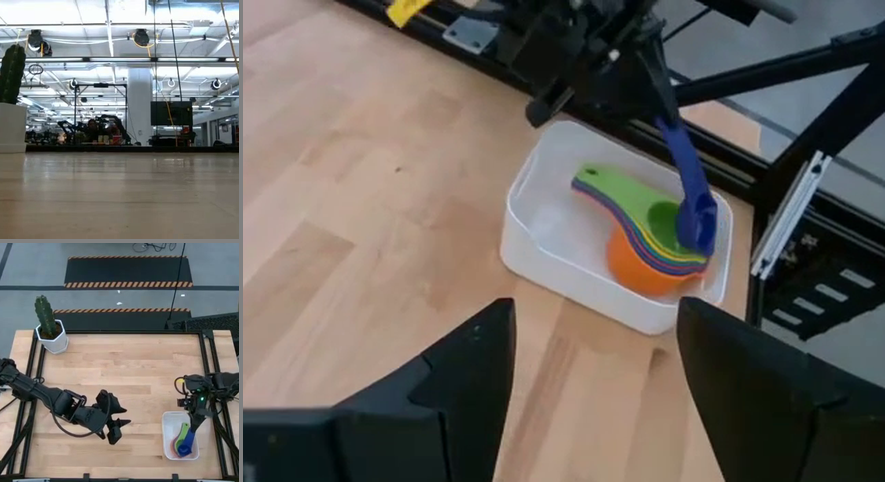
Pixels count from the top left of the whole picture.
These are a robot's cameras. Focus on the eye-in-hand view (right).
Input: distance from camera to the measuring cups near (653, 242), in cm?
Output: Looks like 38.8 centimetres.
Input: How distant is the surface at (481, 187) from the measuring cups near (653, 242), in cm?
Output: That's roughly 18.4 centimetres.
Input: How much distance separates the camera from the surface at (538, 56), in cm?
Output: 31.3 centimetres.
Input: Estimate the camera's range to the surface at (819, 321). I need it in cm.
Output: That's 66.9 centimetres.
Input: Give me the depth of the surface at (452, 249). I need it in cm.
Output: I'd say 40.5 centimetres.
